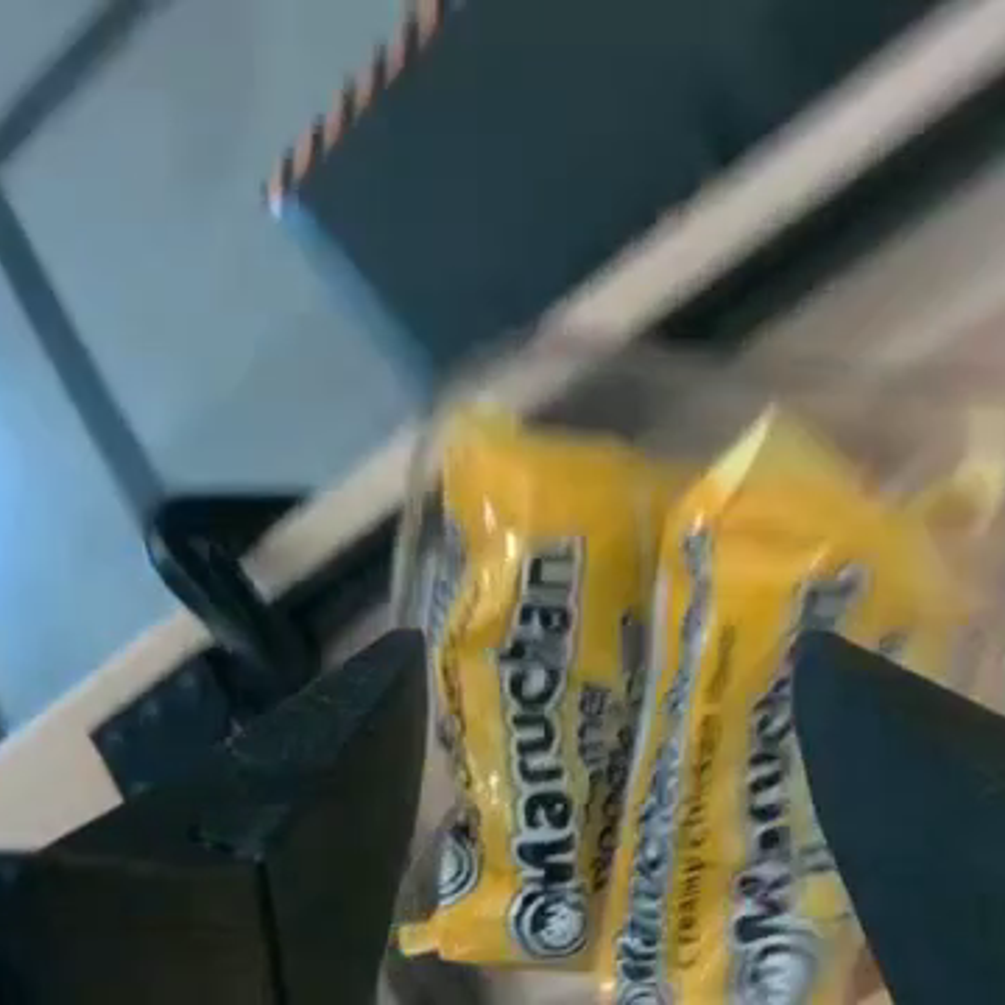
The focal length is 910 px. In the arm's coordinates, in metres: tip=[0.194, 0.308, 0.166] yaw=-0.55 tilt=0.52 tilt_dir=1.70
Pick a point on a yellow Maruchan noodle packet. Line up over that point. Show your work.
Yellow Maruchan noodle packet: at (551, 492)
Where the gripper would land: (707, 626)
Error right in the picture ≈ -0.029 m
Error up in the picture ≈ 0.027 m
Picture right, in the arm's axes = (cos(yaw), sin(yaw)) = (cos(-0.55), sin(-0.55)) = (0.853, -0.523)
Picture up, in the arm's axes = (-sin(yaw), cos(yaw)) = (0.523, 0.853)
Move = error right × picture right + error up × picture up = -0.029 × (0.853, -0.523) + 0.027 × (0.523, 0.853) = (-0.011, 0.038) m
New position = tip + move = (0.194, 0.308) + (-0.011, 0.038) = (0.183, 0.346) m
Length of the move = √((-0.011)² + 0.038²) = 0.040 m
Lined up to begin with (within 0.02 m)? 0.040 ≥ 0.02, so no
